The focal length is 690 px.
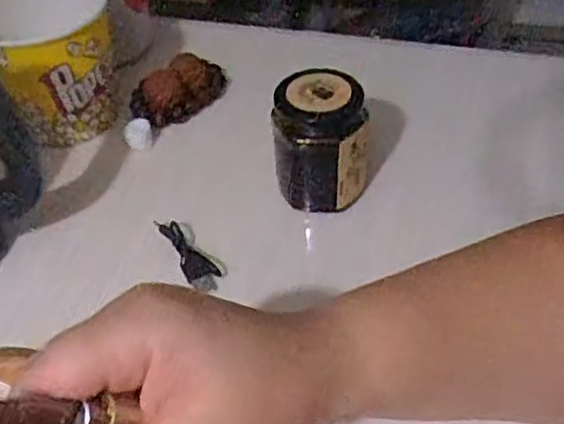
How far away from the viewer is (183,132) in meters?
0.57

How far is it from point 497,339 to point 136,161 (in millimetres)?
333

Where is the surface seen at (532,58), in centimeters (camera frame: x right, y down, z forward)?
(23.4, -14.3, 63.4)

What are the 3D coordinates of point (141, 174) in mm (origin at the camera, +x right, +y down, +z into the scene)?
(-113, -30, 558)

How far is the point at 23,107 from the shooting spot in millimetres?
530

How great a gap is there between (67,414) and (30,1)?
411 millimetres

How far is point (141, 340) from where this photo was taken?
245 mm

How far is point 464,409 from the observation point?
0.33 metres

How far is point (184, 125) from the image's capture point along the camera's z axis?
0.58m

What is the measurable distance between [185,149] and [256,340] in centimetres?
33.4

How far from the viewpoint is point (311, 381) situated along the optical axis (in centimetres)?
26.7

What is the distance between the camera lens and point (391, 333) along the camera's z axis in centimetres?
31.0

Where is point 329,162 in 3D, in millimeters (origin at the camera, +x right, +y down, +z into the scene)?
(32, -33, 462)

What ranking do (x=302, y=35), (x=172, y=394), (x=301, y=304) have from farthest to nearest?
(x=302, y=35) → (x=301, y=304) → (x=172, y=394)

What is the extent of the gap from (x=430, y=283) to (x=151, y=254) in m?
0.27

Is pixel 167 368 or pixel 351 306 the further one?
pixel 351 306

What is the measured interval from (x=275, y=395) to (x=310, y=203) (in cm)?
24.3

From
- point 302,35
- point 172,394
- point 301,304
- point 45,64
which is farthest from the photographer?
point 302,35

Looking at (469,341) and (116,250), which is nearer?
(469,341)

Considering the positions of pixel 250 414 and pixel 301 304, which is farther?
pixel 301 304

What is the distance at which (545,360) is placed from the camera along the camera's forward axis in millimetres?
336

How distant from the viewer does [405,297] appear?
1.076 ft

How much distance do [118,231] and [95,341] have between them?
311mm
